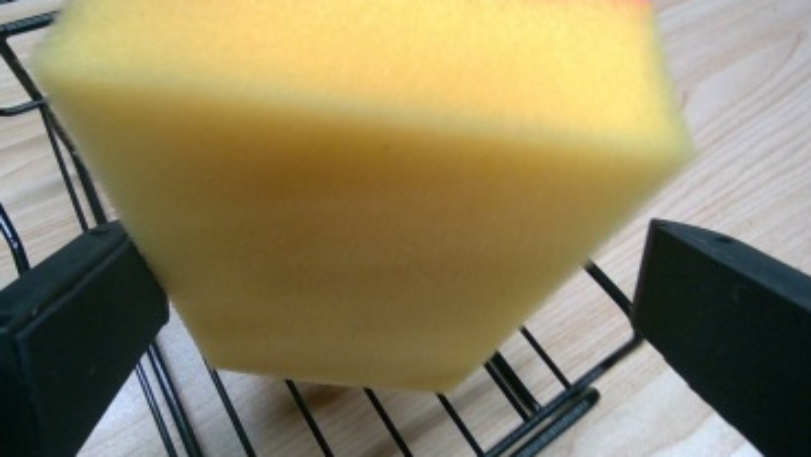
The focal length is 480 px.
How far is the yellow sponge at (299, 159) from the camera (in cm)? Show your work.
Real span ≈ 6.5 cm
Edges: (81, 146), (660, 182)
Apparent span = √((660 − 81)² + (182 − 146)²) = 580 px
Distance from the camera = focal length × real span / apparent span = 480 × 6.5 / 580 = 5.4 cm
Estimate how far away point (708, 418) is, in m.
0.170
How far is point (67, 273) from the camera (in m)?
0.066
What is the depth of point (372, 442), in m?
0.161
